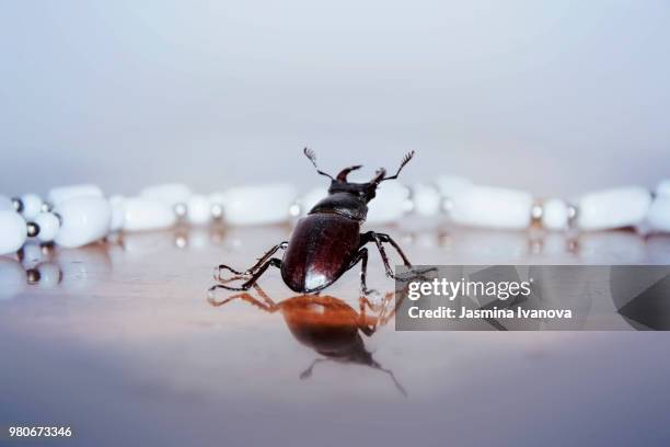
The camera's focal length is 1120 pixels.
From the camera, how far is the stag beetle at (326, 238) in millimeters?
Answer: 195
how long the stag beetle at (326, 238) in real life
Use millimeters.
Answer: 42
